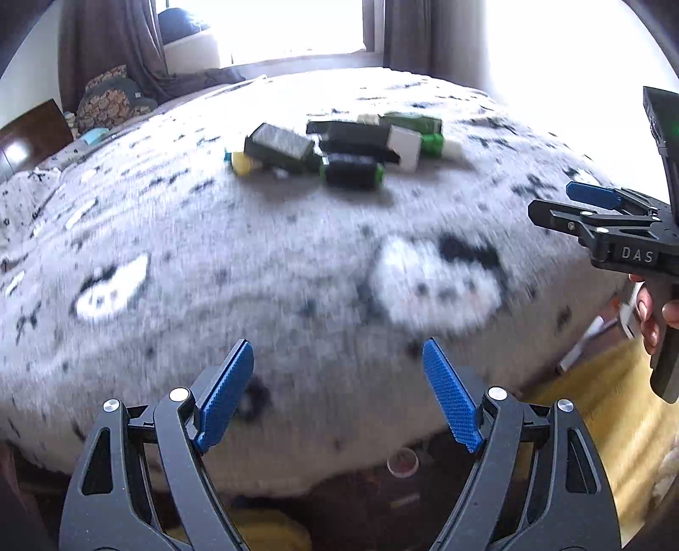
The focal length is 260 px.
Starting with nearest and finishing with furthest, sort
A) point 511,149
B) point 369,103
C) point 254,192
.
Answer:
point 254,192
point 511,149
point 369,103

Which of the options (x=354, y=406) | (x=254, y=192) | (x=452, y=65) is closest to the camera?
(x=354, y=406)

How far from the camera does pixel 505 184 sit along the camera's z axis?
21.9 centimetres

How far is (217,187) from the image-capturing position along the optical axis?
0.235 meters

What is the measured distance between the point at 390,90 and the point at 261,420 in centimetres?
73.2

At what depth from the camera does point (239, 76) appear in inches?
46.18

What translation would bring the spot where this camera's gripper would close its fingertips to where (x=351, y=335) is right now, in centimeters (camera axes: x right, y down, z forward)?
(0.6, -0.3, 0.1)

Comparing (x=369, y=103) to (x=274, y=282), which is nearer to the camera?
(x=274, y=282)

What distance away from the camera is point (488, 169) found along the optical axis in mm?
240

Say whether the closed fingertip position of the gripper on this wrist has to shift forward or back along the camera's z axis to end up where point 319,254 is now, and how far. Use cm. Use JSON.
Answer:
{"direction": "forward", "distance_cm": 3.0}

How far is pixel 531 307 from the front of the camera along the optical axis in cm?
14.6

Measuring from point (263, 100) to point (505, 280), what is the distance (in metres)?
0.660

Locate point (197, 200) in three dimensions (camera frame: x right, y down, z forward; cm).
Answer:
(-14.0, -7.1, 22.1)

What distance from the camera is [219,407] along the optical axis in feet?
0.240

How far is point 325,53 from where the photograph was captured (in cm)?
124.3

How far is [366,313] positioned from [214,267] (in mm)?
103

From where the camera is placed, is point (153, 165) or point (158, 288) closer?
point (158, 288)

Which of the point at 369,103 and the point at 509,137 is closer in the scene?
the point at 509,137

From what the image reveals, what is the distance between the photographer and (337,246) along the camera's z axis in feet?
0.541

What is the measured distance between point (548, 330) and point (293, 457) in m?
0.192

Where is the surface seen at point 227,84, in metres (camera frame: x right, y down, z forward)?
(-0.659, -1.101, 1.120)

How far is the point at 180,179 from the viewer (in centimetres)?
27.0

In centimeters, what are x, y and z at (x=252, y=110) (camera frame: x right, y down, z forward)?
(-19.0, -35.2, 46.2)

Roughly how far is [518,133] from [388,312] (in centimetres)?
50.8

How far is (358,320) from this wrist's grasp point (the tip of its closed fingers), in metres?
0.015

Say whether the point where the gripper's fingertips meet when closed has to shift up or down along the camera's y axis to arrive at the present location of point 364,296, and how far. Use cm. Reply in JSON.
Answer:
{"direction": "up", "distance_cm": 2.2}

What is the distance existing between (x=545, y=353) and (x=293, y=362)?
176mm
